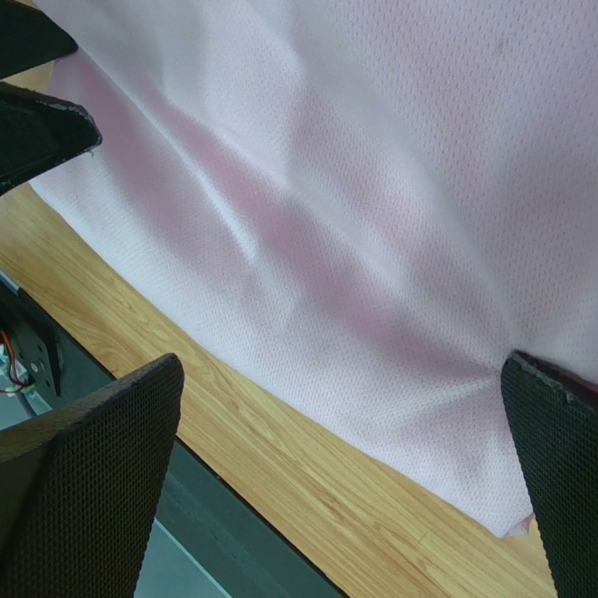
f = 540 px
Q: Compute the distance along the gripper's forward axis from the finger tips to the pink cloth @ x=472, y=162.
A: 0.024 m.
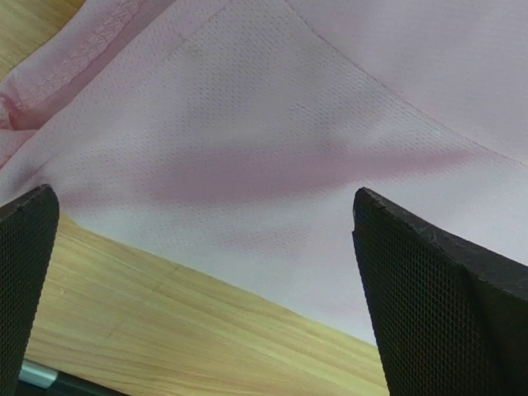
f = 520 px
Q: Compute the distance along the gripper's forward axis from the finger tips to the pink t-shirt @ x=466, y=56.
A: 0.036 m.
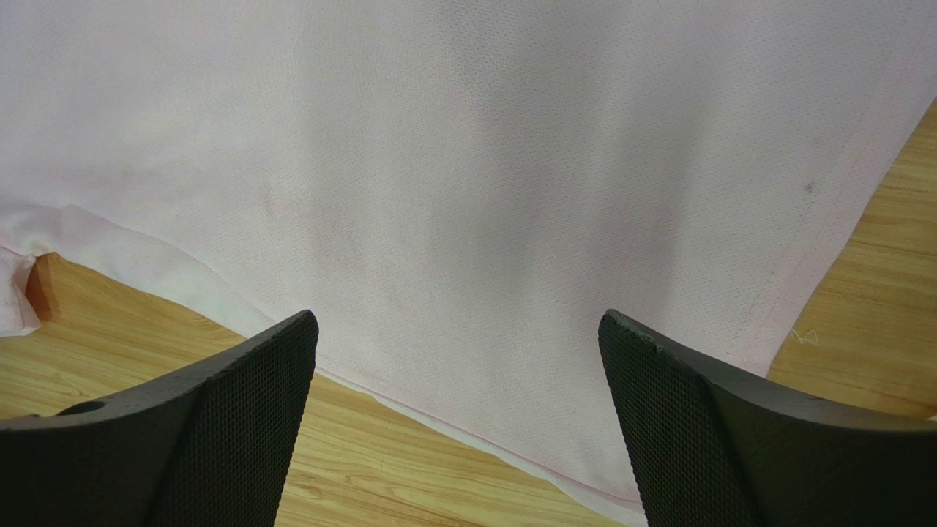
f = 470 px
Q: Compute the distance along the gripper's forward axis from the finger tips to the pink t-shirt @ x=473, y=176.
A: 0.068 m.
